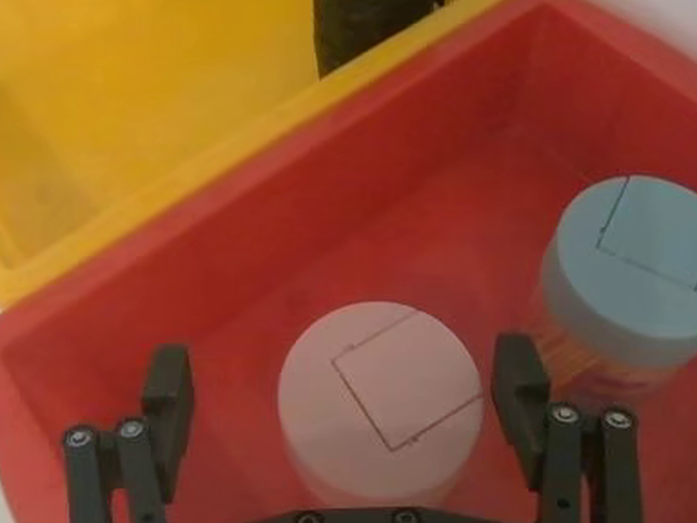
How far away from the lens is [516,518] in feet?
0.769

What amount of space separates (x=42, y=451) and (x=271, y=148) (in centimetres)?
11.1

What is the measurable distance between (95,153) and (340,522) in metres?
0.245

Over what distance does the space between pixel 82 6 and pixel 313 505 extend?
253 millimetres

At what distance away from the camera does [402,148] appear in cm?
26.4

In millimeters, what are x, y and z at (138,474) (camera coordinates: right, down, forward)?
(-40, 40, 135)

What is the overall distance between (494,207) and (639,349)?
115mm

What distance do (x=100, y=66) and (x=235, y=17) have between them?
0.236ft

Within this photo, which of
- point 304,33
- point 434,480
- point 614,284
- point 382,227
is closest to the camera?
point 434,480

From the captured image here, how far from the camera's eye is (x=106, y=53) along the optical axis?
0.345 m

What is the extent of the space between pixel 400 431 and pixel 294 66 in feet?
0.723

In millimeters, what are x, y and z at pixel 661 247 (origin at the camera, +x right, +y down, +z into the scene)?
(81, -4, 188)

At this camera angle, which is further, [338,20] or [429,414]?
[338,20]

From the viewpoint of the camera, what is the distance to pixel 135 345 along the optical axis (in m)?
0.237

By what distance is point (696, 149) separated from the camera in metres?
0.245

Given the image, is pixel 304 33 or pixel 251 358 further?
pixel 304 33

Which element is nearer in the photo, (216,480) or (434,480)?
(434,480)

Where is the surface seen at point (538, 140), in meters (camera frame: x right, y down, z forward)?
(0.079, -0.051, 0.302)

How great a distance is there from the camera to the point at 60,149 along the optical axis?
31.6 centimetres

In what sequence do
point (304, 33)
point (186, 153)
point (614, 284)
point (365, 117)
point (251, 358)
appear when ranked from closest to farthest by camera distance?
point (614, 284) < point (365, 117) < point (251, 358) < point (186, 153) < point (304, 33)

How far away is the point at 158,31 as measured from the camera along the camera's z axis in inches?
13.85

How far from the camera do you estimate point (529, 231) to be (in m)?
0.285

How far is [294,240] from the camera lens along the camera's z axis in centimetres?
25.9
